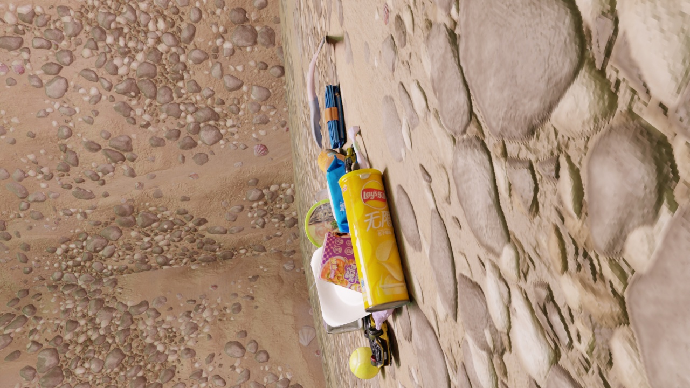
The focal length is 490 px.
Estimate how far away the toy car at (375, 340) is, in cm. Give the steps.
Edge pixels: (372, 314), (381, 367)
True size across the view ≈ 10.1 cm
Size in the image = √((381 − 372)² + (367 − 314)²) = 54 px
Depth = focal length × true size ÷ size in the image = 490 × 10.1 ÷ 54 = 91.6 cm
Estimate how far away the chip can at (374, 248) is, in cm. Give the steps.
Edge pixels: (359, 168), (388, 309)
True size across the view ≈ 22.2 cm
Size in the image = √((388 − 359)² + (309 − 168)²) = 144 px
Depth = focal length × true size ÷ size in the image = 490 × 22.2 ÷ 144 = 75.5 cm
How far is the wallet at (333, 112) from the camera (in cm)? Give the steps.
Edge pixels: (331, 84), (337, 148)
True size across the view ≈ 14.7 cm
Size in the image = √((337 − 331)² + (148 − 84)²) = 64 px
Depth = focal length × true size ÷ size in the image = 490 × 14.7 ÷ 64 = 112.5 cm
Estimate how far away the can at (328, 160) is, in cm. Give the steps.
Edge pixels: (320, 169), (344, 155)
True size across the view ≈ 6.4 cm
Size in the image = √((344 − 320)² + (169 − 155)²) = 28 px
Depth = focal length × true size ÷ size in the image = 490 × 6.4 ÷ 28 = 112.0 cm
